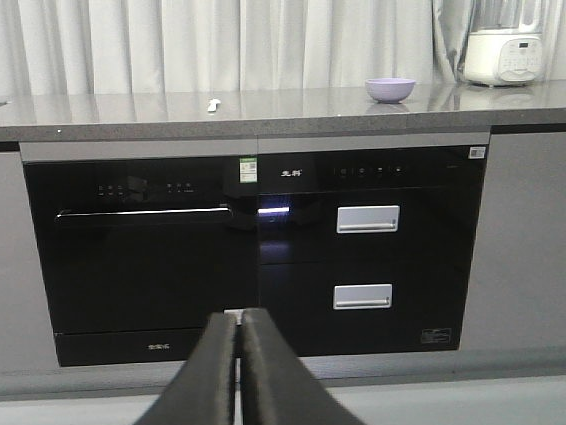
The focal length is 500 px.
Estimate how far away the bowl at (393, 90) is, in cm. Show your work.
Real size ≈ 11.3 cm
Endpoints: (367, 90), (411, 90)
Apparent size = 411 - 367 = 44 px
Depth = focal length * real size / apparent size = 500 * 11.3 / 44 = 128.4 cm
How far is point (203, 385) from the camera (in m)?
0.084
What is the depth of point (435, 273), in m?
1.405
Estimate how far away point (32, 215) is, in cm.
129.1
